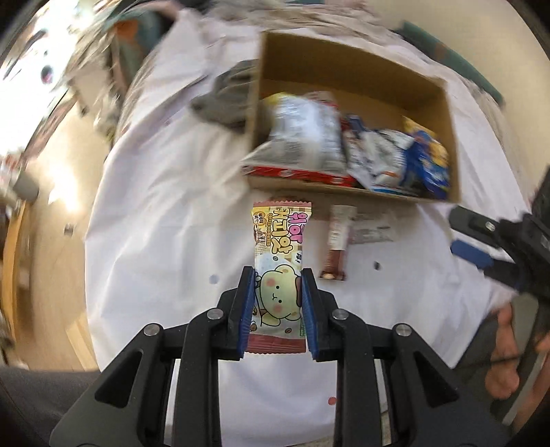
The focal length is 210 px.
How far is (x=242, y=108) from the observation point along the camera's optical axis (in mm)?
288

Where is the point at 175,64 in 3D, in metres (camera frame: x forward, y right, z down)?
(0.326, -0.218, -0.335)

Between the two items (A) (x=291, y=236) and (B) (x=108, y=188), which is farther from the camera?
(B) (x=108, y=188)

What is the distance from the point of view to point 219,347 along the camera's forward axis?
64mm

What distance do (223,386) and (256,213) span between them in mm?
174

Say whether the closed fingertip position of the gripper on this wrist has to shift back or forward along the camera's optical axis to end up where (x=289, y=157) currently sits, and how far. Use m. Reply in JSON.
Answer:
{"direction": "forward", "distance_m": 0.037}

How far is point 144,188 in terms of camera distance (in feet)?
0.824

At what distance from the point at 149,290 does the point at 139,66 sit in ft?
1.617

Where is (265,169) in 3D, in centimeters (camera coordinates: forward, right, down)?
(17.3, -0.8, -4.3)

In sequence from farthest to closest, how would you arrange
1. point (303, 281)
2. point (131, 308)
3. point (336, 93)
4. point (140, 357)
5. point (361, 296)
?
point (336, 93), point (361, 296), point (131, 308), point (303, 281), point (140, 357)

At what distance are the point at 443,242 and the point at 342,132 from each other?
0.239 meters

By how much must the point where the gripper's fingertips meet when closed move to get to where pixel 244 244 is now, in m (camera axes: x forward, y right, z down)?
(0.101, -0.035, -0.009)

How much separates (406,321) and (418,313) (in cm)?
2.5

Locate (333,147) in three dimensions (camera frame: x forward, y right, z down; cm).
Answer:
(17.4, 5.0, -6.4)

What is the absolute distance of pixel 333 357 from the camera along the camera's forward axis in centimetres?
6.4

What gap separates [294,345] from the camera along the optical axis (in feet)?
0.348

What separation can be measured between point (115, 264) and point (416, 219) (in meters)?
0.419

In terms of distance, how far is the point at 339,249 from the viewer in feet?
0.742

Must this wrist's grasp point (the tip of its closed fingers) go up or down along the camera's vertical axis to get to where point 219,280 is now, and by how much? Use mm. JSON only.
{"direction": "down", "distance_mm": 29}

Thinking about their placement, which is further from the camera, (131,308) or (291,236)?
(131,308)

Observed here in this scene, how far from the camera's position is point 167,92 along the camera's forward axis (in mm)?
309

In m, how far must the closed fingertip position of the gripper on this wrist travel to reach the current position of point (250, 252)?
0.101

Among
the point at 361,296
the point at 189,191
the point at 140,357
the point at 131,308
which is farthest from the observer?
the point at 189,191

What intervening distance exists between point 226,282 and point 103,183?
227 millimetres

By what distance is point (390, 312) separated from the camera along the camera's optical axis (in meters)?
0.215

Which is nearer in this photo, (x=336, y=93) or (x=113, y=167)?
(x=113, y=167)

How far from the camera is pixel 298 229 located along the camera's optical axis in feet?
0.397
